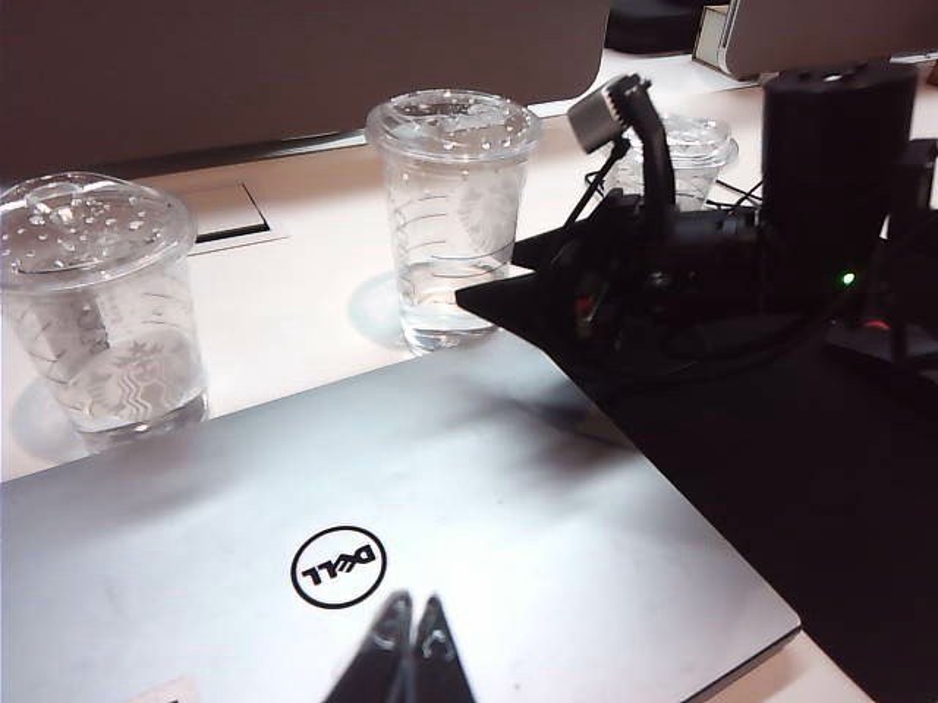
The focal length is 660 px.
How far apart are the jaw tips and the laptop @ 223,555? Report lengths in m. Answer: 0.225
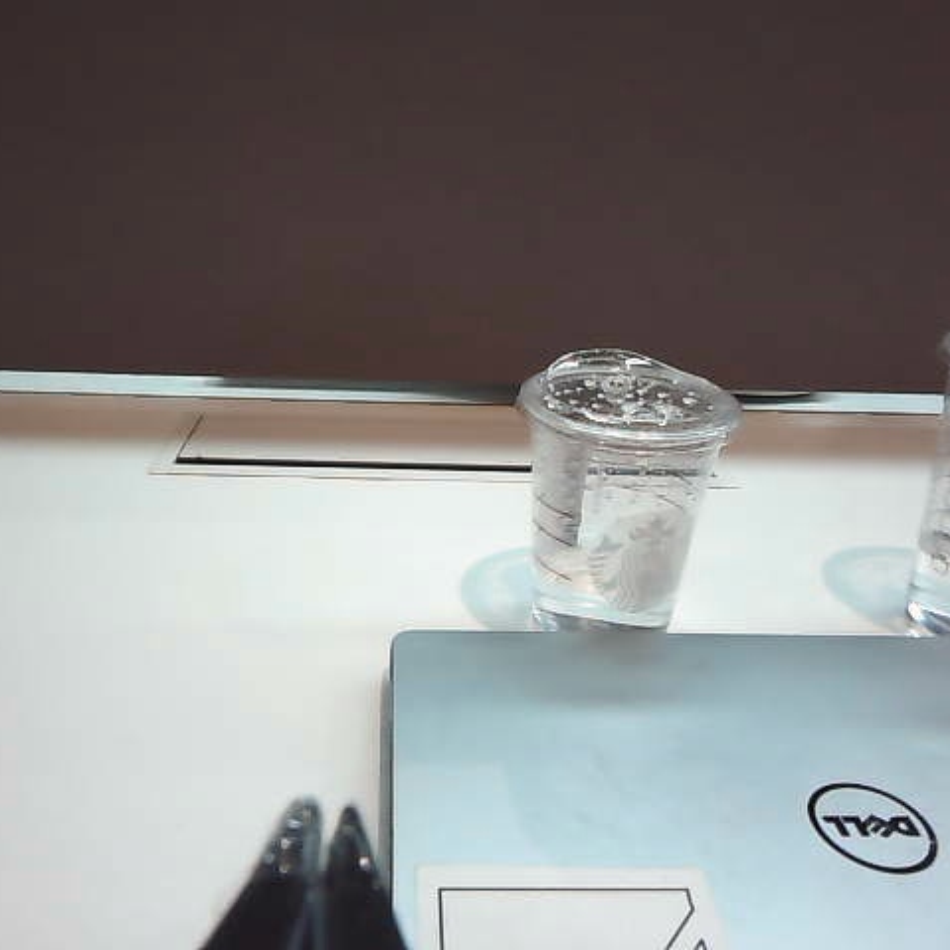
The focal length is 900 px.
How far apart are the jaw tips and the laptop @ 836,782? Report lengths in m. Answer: 0.289
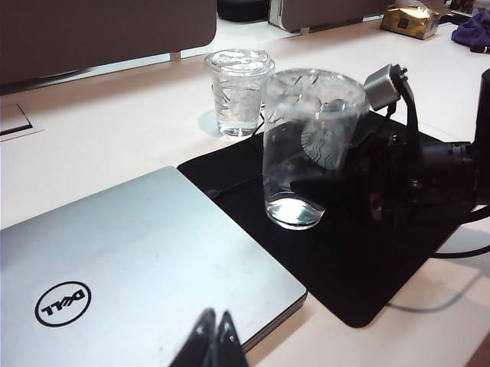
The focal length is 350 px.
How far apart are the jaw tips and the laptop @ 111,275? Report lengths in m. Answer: 0.234
